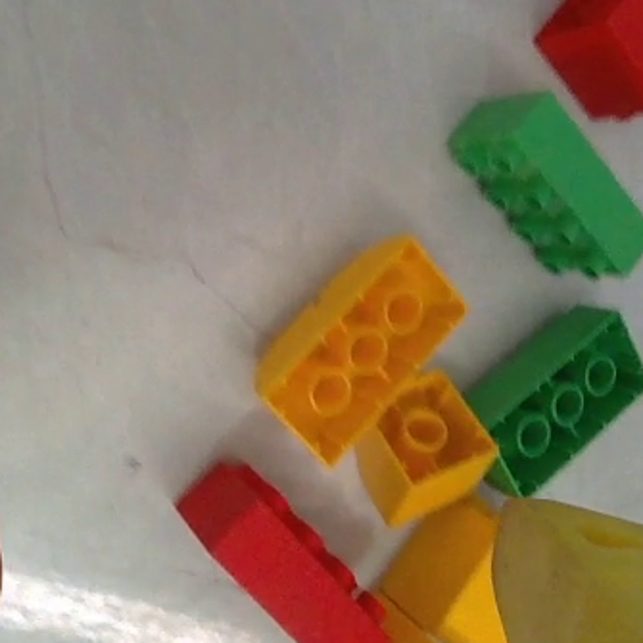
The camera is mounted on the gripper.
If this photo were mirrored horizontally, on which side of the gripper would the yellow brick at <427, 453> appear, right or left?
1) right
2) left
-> 2
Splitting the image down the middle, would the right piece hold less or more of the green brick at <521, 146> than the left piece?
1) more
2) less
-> 1
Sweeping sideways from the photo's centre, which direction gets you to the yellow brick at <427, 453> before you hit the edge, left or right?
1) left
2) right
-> 2
